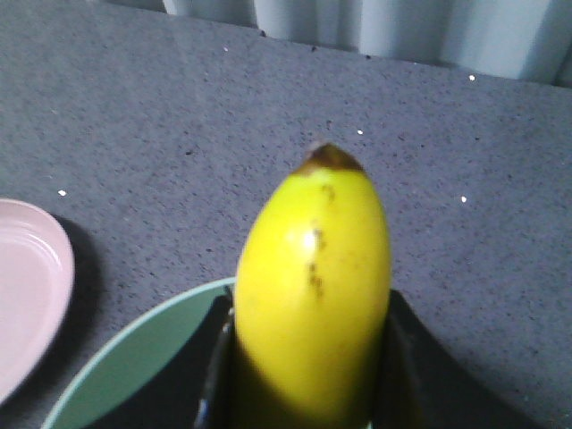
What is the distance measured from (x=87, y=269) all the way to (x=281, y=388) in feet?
1.021

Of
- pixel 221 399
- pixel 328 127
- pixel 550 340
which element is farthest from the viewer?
pixel 328 127

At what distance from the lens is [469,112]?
1.384ft

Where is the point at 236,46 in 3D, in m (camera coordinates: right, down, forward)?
(-0.063, -0.188, 0.519)

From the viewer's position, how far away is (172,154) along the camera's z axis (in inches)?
16.64

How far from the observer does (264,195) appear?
0.383 meters

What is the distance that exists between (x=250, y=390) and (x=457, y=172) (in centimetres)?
34.8

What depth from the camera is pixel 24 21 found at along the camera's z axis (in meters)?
0.597

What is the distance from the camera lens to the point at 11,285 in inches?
13.56

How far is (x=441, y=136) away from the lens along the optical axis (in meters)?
0.407

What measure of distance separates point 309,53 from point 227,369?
0.468 meters

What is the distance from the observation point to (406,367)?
78mm

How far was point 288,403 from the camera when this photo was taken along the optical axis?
0.085 metres

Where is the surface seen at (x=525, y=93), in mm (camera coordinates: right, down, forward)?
(230, -109, 430)

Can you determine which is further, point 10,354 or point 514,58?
point 514,58

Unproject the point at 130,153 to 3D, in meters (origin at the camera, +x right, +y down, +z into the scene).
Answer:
(-0.155, -0.051, 0.428)

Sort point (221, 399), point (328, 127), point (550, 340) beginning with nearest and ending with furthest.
point (221, 399)
point (550, 340)
point (328, 127)

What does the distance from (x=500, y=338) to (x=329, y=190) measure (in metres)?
0.261

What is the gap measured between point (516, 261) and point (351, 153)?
0.530ft

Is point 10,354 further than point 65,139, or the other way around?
point 65,139

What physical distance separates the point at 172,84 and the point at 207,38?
0.288 feet

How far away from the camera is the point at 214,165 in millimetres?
409
